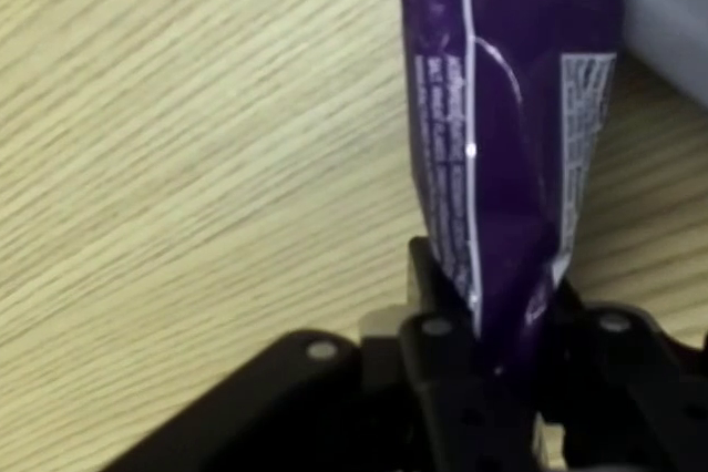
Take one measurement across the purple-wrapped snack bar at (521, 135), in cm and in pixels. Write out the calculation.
Actual span ≈ 3.1 cm
Endpoints: (410, 150), (601, 126)
Span in the image = sqrt((601 - 410)^2 + (150 - 126)^2) = 193 px
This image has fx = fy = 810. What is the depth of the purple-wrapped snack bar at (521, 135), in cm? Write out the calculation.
Depth = focal length * actual span / span in the image = 810 * 3.1 / 193 = 13.0 cm
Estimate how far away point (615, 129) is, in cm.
17.7
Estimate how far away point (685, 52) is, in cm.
15.0
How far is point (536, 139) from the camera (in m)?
0.124
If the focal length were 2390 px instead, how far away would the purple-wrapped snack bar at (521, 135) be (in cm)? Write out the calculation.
Depth = focal length * actual span / span in the image = 2390 * 3.1 / 193 = 38.4 cm
